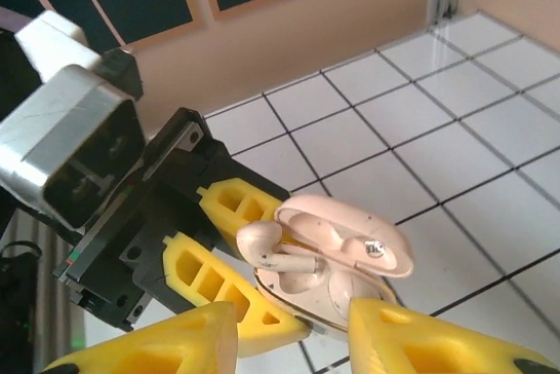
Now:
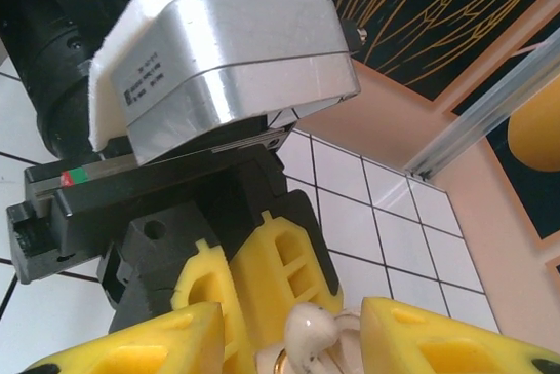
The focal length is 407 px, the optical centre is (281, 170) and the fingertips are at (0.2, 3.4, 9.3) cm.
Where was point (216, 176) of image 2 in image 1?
[155, 191]
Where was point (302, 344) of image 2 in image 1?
[249, 253]
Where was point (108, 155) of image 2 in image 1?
[88, 228]
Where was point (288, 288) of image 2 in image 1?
[245, 220]
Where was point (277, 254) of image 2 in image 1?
[224, 208]
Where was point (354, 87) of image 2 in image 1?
[120, 98]
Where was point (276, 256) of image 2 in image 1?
[224, 209]
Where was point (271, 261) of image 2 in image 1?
[222, 215]
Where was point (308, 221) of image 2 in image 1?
[238, 170]
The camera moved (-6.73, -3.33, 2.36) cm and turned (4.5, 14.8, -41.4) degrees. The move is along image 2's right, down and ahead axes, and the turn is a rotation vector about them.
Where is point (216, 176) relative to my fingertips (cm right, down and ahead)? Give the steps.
Same point in image 1: (155, 191)
Lens distortion: small
Corrected for the turn = (155, 191) rotated by (-4.5, -14.8, 41.4) degrees = (46, 86)
Shift in x = 46 - 216 = -170 px
Pixels from centre = 46 - 281 = -235 px
Depth = (focal length * move right - pixels from centre * move ahead) / shift = (407 * (-6.73) - (-235) * 2.36) / (-170) = (-2739.11 - (-554.6)) / (-170) = -2184.51 / (-170) = 12.9 cm
Right of the camera = (x - centre x) * depth / focal length = (216 - 281) * 12.9 / 407 = -2.1 cm
Down from the camera = (y - centre y) * depth / focal length = (176 - 170) * 12.9 / 407 = 0.2 cm
Offset = (right, down, depth) - fingertips = (-2.1, 0.2, 12.9) - (0.2, 3.4, 9.3) = (-2.3, -3.2, 3.6) cm
If I closed now, would that point be between the fingertips? no
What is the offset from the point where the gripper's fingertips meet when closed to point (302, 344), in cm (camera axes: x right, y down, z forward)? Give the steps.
Same point in image 1: (249, 253)
Lens distortion: small
Corrected for the turn = (249, 253) rotated by (-4.5, -14.8, 41.4) degrees = (82, 207)
Shift in x = 82 - 302 = -220 px
Pixels from centre = 82 - 281 = -199 px
Depth = (focal length * move right - pixels from centre * move ahead) / shift = (407 * (-6.73) - (-199) * 2.36) / (-220) = (-2739.11 - (-469.64)) / (-220) = -2269.47 / (-220) = 10.3 cm
Right of the camera = (x - centre x) * depth / focal length = (302 - 281) * 10.3 / 407 = 0.5 cm
Down from the camera = (y - centre y) * depth / focal length = (344 - 170) * 10.3 / 407 = 4.4 cm
Offset = (right, down, depth) - fingertips = (0.5, 4.4, 10.3) - (0.2, 3.4, 9.3) = (0.3, 1.0, 1.0) cm
If I closed now, would that point be between the fingertips? maybe
